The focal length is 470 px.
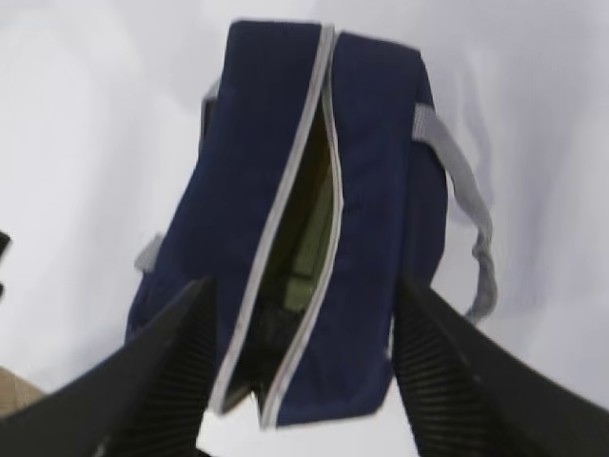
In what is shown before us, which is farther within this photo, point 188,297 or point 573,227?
point 573,227

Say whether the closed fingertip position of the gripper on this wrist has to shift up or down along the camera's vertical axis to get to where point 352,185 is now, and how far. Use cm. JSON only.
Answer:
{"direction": "up", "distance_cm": 3.8}

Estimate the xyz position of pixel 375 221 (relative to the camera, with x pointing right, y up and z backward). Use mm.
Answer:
(34, -5, -229)

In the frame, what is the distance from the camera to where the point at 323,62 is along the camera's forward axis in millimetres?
216

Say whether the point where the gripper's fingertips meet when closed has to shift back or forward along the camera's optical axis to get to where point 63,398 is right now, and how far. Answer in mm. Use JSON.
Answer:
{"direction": "back", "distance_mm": 51}

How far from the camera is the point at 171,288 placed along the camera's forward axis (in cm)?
22.4

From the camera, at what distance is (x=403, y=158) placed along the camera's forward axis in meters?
0.23

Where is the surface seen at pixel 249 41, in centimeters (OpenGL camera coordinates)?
(-2.7, 8.2, -22.7)

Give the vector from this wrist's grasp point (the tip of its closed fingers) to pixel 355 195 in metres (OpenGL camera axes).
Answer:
(0.025, 0.033, -0.107)

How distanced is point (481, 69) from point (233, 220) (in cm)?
33.8

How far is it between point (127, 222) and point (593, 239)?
435 millimetres

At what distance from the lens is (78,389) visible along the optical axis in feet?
0.24

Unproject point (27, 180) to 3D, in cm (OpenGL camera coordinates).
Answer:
(-31.2, 3.4, -52.7)

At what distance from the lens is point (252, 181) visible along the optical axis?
21.9 cm

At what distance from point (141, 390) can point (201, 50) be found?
50.6 centimetres

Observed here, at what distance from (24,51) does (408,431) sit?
605mm

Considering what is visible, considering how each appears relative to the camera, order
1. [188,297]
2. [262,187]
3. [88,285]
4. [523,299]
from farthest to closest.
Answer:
1. [88,285]
2. [523,299]
3. [262,187]
4. [188,297]

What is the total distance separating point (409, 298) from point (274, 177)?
125 millimetres

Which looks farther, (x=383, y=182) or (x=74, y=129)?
(x=74, y=129)

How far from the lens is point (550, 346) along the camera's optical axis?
383mm

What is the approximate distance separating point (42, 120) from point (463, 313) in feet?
1.65

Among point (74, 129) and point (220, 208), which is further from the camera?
point (74, 129)

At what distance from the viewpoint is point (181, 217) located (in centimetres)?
22.5

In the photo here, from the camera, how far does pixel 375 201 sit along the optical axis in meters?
0.23

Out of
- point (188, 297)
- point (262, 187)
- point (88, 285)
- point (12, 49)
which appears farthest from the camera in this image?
point (12, 49)

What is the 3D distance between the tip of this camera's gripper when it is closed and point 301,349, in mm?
126

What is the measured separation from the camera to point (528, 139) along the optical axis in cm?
42.6
